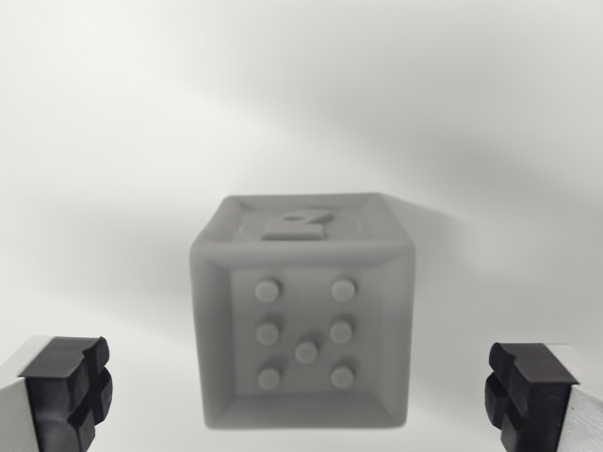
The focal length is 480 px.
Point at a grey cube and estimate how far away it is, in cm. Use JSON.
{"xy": [304, 278], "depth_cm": 12.0}
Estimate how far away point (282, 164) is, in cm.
16.1
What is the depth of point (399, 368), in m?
0.126
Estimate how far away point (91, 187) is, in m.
0.164
